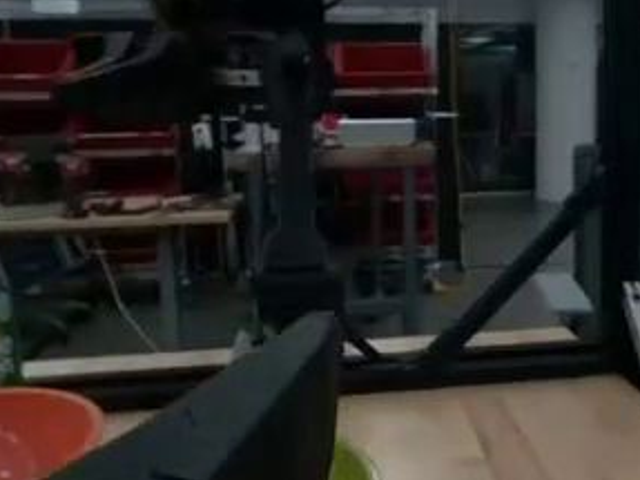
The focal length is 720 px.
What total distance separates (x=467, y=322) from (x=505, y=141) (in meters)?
3.920

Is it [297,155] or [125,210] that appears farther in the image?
[125,210]

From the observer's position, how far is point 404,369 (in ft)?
2.514

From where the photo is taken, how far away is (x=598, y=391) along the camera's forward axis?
72.0 centimetres

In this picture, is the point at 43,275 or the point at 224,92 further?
the point at 43,275

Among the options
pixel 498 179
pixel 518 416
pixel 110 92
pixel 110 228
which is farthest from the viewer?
pixel 498 179

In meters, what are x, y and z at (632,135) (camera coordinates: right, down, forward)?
(0.330, -0.111, 0.720)

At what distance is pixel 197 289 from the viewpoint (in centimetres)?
335.9

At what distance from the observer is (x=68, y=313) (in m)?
3.177

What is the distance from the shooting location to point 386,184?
10.252ft

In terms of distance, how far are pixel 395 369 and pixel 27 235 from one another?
5.986 ft

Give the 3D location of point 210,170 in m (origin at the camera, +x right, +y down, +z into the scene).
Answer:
(-0.368, -0.242, 2.623)

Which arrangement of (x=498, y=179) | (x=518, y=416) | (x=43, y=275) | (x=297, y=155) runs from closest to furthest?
(x=518, y=416), (x=297, y=155), (x=43, y=275), (x=498, y=179)

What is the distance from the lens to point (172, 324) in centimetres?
291.4

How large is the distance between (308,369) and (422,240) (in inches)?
128.98

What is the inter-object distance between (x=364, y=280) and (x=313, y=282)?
7.965ft

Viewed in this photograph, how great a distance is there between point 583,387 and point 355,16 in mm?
3163

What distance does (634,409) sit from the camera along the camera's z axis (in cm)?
67.3

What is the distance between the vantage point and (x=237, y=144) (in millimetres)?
2409

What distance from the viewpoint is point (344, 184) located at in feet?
10.305

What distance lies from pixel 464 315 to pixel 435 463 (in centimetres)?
20.3

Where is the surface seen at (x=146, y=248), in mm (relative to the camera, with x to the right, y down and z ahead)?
(-717, 36, 3235)
